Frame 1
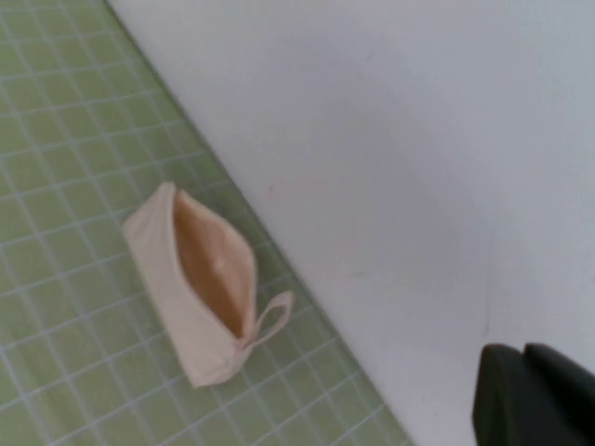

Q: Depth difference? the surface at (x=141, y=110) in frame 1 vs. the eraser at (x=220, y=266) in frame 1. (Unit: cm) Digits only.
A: 13.5
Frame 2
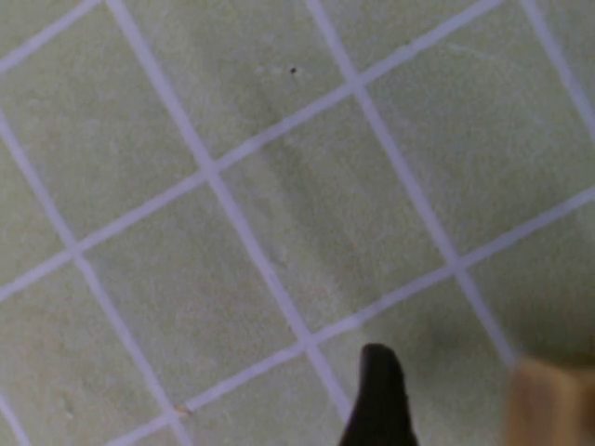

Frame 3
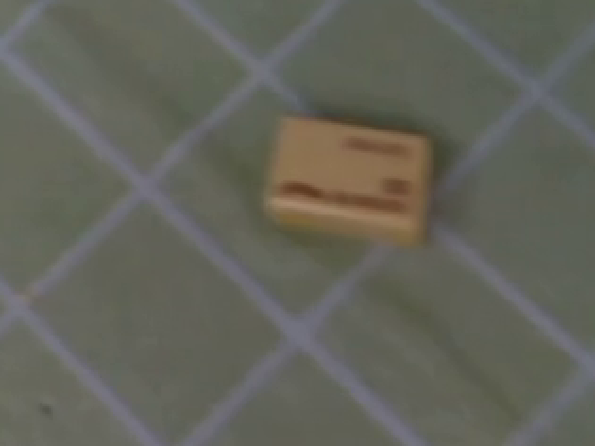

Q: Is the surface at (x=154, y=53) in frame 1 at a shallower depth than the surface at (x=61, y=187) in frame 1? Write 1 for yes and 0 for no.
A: 0
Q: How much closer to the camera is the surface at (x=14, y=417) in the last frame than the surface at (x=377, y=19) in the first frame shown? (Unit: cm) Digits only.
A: 22.1
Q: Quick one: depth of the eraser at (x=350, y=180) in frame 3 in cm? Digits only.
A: 25.4
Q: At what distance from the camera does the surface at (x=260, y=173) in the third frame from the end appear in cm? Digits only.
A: 67.4
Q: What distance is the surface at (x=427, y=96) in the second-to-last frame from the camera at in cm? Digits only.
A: 13.5
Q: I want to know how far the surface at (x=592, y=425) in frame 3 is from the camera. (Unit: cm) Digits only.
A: 24.4
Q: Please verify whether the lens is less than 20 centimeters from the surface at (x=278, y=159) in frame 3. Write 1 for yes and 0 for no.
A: 0
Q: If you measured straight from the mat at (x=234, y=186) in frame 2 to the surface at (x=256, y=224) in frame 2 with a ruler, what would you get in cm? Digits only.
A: 1.1
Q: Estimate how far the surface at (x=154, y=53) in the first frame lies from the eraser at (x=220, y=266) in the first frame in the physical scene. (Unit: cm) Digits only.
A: 33.0
